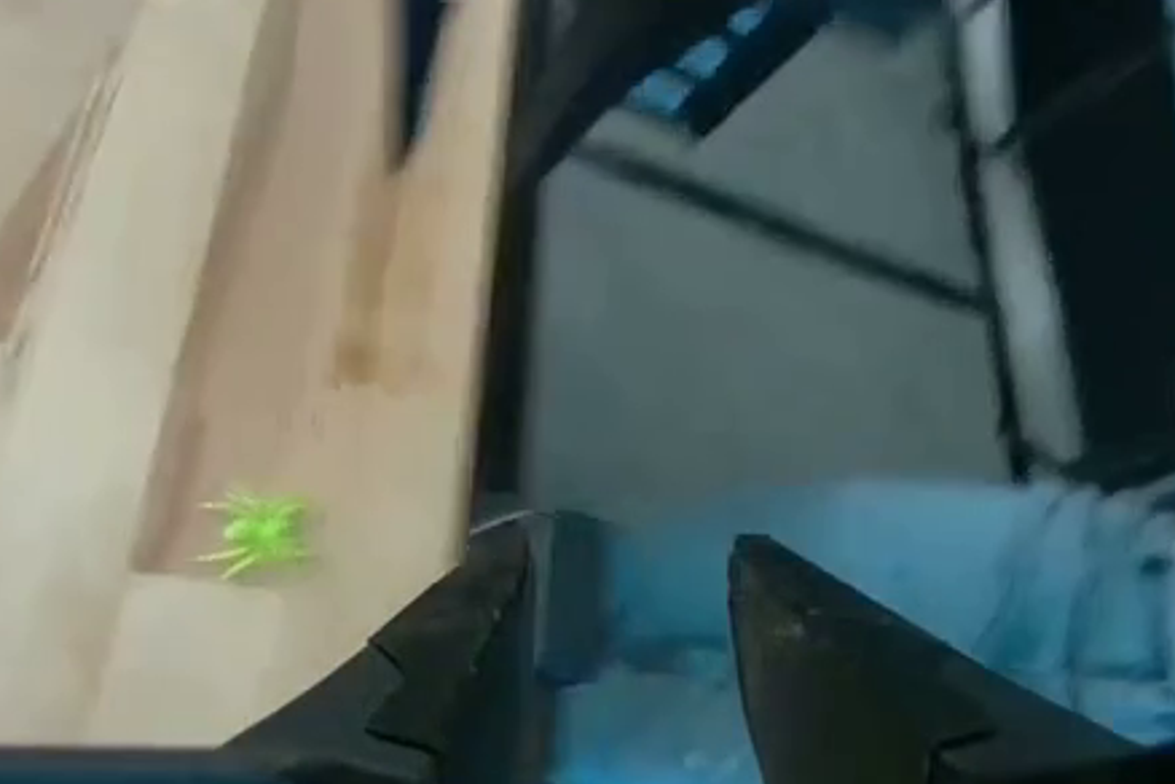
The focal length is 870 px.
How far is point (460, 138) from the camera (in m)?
0.34
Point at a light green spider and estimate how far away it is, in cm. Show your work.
Pixel: (266, 519)
Opposite edges: (251, 494), (255, 566)
Span in the image = sqrt((255 - 251)**2 + (566 - 494)**2) = 72 px
Physical span ~ 2.2 cm
Distance = focal length * physical span / span in the image = 870 * 2.2 / 72 = 26.6 cm
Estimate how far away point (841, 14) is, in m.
0.21
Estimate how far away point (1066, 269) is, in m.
2.44
